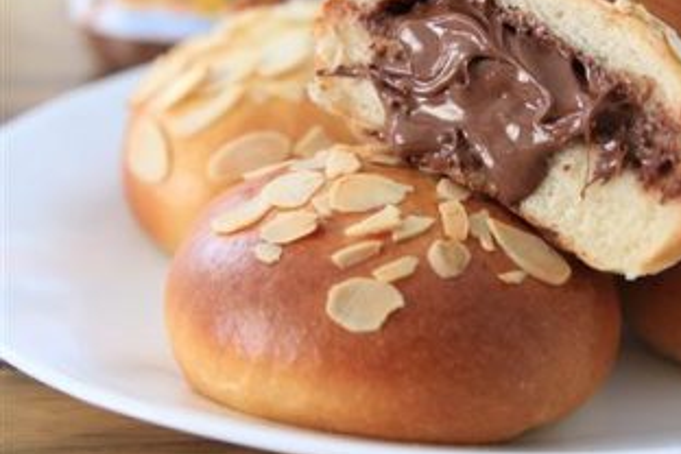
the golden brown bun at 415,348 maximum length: 3.2 inches
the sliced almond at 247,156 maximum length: 0.7 inches
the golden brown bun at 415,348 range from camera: 18.1 inches
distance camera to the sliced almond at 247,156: 21.7 inches
